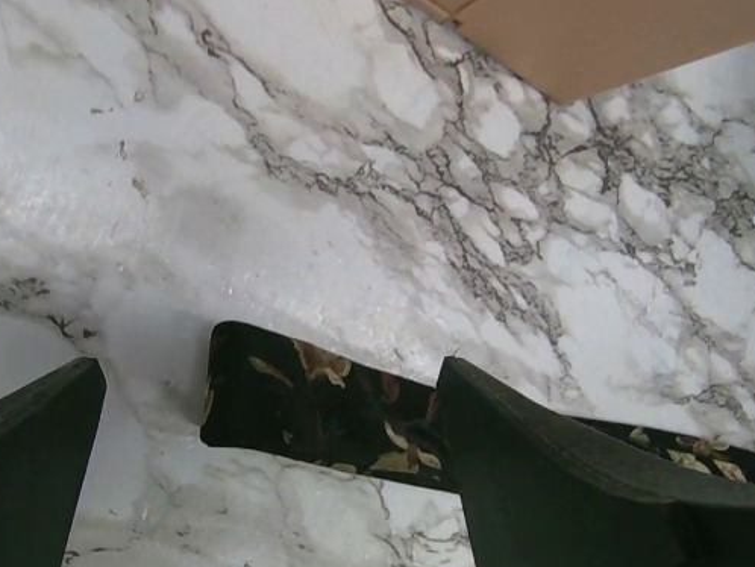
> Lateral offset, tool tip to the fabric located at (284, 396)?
Right by 0.3 cm.
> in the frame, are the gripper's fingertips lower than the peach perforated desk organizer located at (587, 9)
Yes.
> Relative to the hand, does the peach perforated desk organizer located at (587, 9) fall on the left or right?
Right.
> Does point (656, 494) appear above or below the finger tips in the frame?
Below.
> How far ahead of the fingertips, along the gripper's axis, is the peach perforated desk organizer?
11.6 cm.
